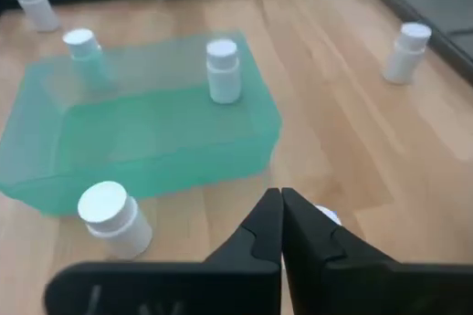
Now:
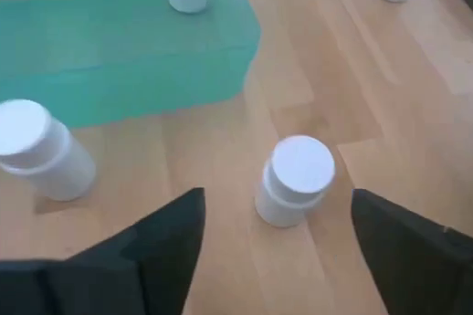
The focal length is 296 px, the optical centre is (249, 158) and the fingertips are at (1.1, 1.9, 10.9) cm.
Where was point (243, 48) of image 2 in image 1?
[267, 136]
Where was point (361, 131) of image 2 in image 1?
[374, 198]
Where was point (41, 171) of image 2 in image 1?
[117, 234]
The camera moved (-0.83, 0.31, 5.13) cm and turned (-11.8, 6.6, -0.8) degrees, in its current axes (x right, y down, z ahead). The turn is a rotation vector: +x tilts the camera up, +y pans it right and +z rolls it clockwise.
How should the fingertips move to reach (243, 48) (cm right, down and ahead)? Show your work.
Same point in image 1: (267, 136)
Lens distortion: small
Without the rotation = (267, 136) rotated by (11.8, -6.6, 0.8) degrees = (234, 73)
Parallax in y = 73 - 48 = 25 px
Pixels from centre = 73 - 158 = -85 px
Depth = (focal length * move down - pixels from centre * move ahead) / parallax = (296 * 0.31 - (-85) * 5.13) / 25 = (91.76 - (-436.05)) / 25 = 527.81 / 25 = 21.1 cm
Right of the camera = (x - centre x) * depth / focal length = (243 - 249) * 21.1 / 296 = -0.4 cm
Down from the camera = (y - centre y) * depth / focal length = (48 - 158) * 21.1 / 296 = -7.8 cm
Offset = (right, down, depth) - fingertips = (-0.4, -7.8, 21.1) - (1.1, 1.9, 10.9) = (-1.5, -9.7, 10.2) cm
Would closing now pinch that exact spot? no
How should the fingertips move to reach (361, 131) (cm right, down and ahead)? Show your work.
Same point in image 1: (374, 198)
Lens distortion: small
Without the rotation = (374, 198) rotated by (11.8, -6.6, 0.8) degrees = (335, 138)
Parallax in x = 335 - 361 = -26 px
Pixels from centre = 335 - 249 = 86 px
Depth = (focal length * move right - pixels from centre * move ahead) / parallax = (296 * (-0.83) - 86 * 5.13) / (-26) = (-245.68 - 441.18) / (-26) = -686.86 / (-26) = 26.4 cm
Right of the camera = (x - centre x) * depth / focal length = (361 - 249) * 26.4 / 296 = 10.0 cm
Down from the camera = (y - centre y) * depth / focal length = (131 - 158) * 26.4 / 296 = -2.4 cm
Offset = (right, down, depth) - fingertips = (10.0, -2.4, 26.4) - (1.1, 1.9, 10.9) = (8.9, -4.3, 15.5) cm
Would closing now pinch that exact spot? no
